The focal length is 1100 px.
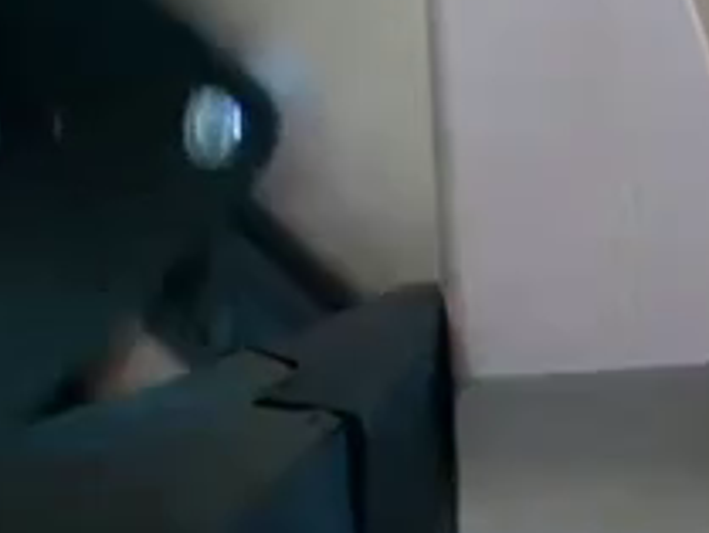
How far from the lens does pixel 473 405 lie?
0.293 feet

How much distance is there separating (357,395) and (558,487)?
0.100 feet

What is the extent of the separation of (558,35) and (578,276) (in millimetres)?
32

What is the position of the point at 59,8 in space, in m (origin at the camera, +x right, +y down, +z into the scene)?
(-0.045, -0.040, 0.174)

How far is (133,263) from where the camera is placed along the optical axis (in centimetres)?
18.6

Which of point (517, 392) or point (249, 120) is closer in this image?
point (517, 392)

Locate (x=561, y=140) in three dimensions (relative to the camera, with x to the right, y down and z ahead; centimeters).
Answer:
(2.0, -1.2, 10.2)

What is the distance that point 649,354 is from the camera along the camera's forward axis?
8.6 cm

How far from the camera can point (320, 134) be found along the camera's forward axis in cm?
19.9

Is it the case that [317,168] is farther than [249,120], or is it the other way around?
[317,168]

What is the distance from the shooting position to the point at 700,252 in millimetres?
92

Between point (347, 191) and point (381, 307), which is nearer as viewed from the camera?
point (381, 307)

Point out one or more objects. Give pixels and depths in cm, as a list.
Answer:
- pale tan wooden block (598,225): 9.5 cm

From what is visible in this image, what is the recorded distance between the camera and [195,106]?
0.573 ft

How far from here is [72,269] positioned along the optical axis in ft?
0.619

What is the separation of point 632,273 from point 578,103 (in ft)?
0.070

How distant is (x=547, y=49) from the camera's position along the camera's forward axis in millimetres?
110
